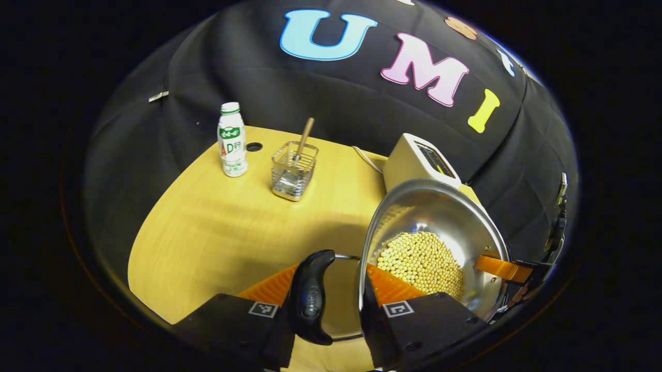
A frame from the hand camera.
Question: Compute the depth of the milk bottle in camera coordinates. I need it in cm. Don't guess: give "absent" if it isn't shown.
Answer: 28.8 cm

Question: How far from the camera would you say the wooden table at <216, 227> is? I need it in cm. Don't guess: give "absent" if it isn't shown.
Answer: 25.4 cm

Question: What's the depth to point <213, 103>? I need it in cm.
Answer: 46.8 cm

